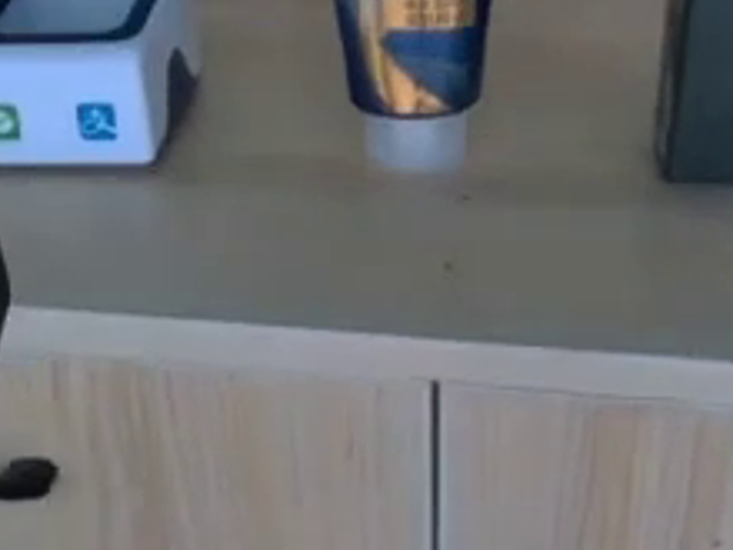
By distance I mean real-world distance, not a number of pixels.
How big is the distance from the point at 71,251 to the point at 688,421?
0.785ft

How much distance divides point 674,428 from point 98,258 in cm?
22.5

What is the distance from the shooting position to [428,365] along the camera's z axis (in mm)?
376

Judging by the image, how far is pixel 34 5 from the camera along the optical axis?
463 millimetres

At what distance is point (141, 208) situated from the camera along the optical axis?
0.449 m

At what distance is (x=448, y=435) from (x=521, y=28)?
1.056 ft

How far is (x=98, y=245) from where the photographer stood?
1.409 ft

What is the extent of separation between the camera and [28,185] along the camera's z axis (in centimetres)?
46.6

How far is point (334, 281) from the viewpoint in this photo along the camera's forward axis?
0.407 meters

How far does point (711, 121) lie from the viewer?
17.37 inches

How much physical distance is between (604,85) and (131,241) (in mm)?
248

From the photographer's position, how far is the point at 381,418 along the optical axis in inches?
13.08

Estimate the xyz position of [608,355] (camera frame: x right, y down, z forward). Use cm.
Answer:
(8.1, 2.8, 36.9)

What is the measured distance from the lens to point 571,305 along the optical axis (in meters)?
0.392

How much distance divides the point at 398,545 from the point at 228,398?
0.079 metres

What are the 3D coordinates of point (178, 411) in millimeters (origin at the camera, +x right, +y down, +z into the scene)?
(-60, 44, 345)

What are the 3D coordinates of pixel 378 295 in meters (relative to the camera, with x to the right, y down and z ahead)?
(0.004, 0.008, 0.400)
